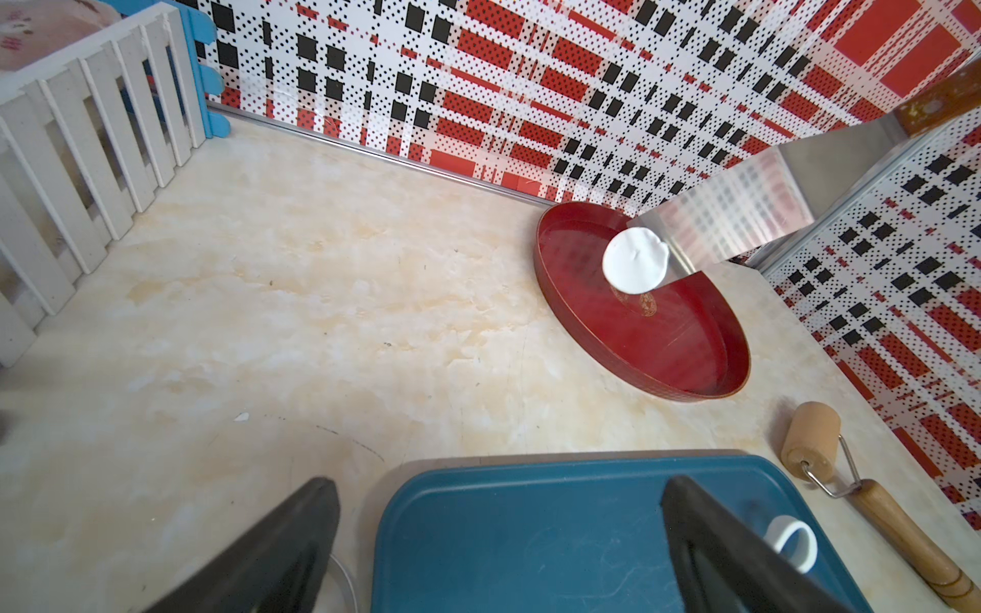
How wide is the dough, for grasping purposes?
roughly 2.5 in

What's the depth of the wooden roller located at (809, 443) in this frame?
roughly 13.5 in

